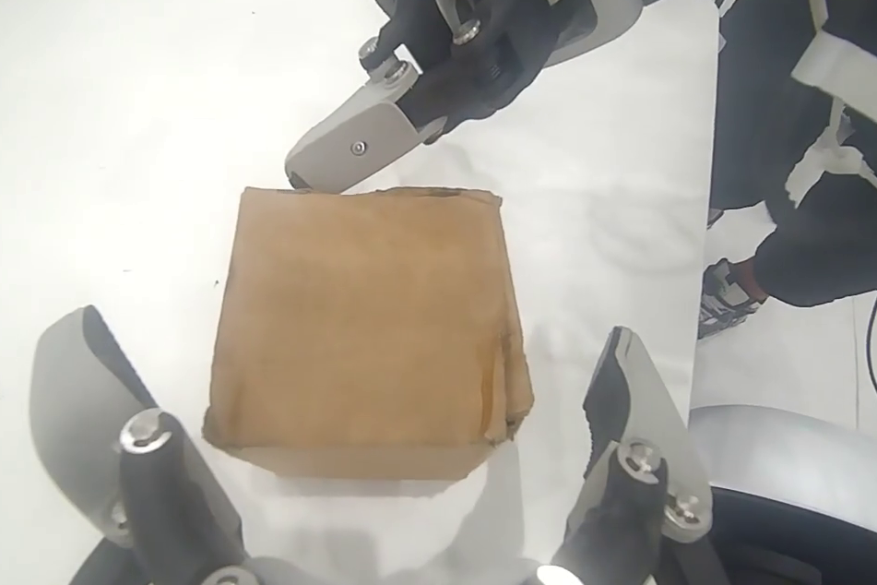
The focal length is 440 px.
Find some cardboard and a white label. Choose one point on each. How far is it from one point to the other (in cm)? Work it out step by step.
Cardboard: at (367, 348), depth: about 11.9 cm
White label: at (839, 67), depth: about 8.5 cm
Difference across the image: about 11.9 cm
Depth difference = 11.9 - 8.5 = 3.4 cm
Total distance = sqrt(difference across the image^2 + depth difference^2) = sqrt(11.9^2 + 3.4^2) = 12.4 cm
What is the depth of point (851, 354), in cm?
96.7
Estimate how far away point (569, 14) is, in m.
0.119
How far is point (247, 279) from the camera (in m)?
0.127
